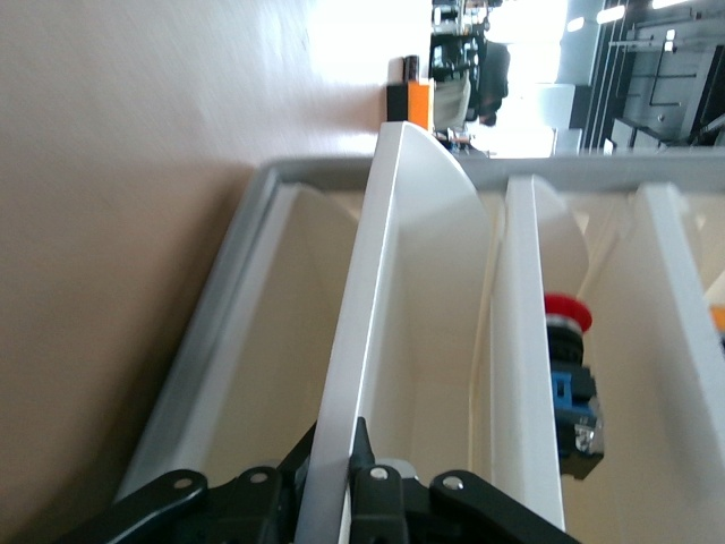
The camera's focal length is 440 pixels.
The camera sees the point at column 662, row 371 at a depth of 19 cm.
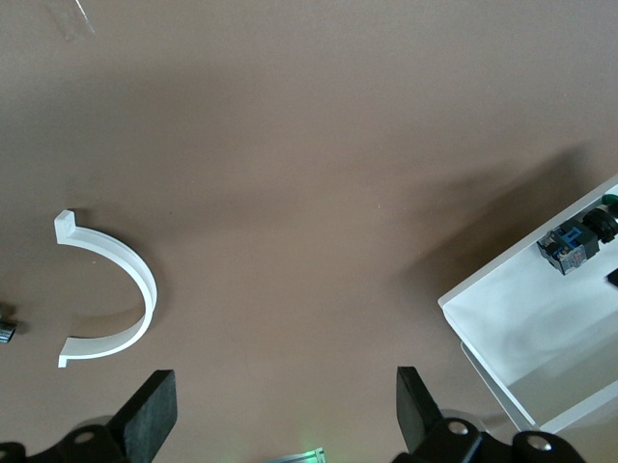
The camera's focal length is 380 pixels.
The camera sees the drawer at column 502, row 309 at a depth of 49 cm.
